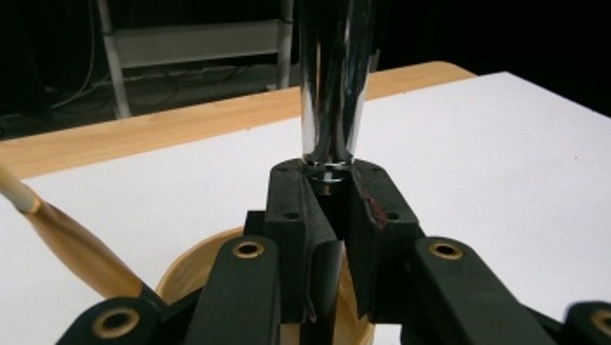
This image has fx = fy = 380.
The surface at (260, 70) is at a depth of 85.6 in.
The surface at (260, 70) lies at a distance from the surface at (4, 161) of about 77.0 in.
Seen from the camera, the surface at (54, 309) lies at a depth of 7.6 in.
